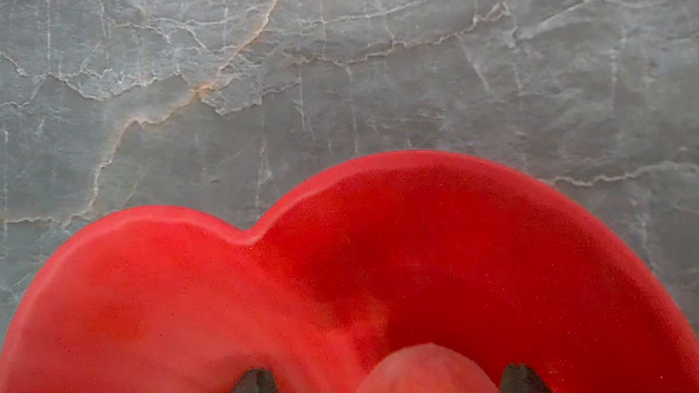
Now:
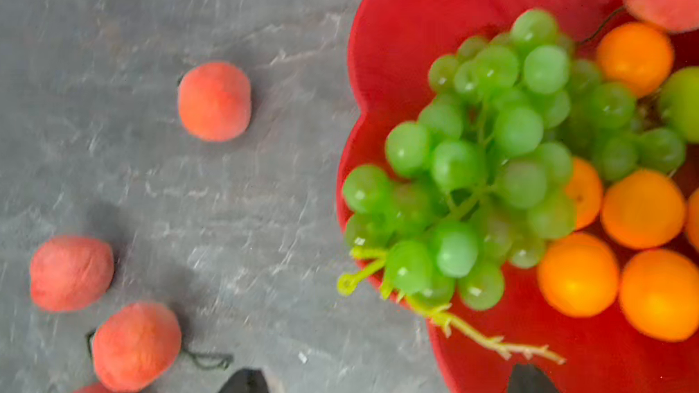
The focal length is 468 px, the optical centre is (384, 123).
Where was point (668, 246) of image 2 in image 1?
out of view
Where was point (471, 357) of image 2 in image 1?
out of view
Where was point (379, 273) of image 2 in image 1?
out of view
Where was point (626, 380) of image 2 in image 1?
out of view
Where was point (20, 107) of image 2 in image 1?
out of view
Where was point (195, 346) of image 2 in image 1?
out of view
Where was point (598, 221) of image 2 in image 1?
out of view
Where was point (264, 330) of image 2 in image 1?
out of view
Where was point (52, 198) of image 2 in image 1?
out of view
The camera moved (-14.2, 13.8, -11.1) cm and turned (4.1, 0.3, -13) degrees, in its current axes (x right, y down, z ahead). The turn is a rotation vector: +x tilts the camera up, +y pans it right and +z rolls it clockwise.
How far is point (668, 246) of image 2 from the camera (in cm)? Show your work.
In image 1: out of view, so can't triangulate
Depth ≈ 20.4 cm
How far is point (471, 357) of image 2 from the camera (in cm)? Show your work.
In image 1: out of view, so can't triangulate
Depth ≈ 18.5 cm
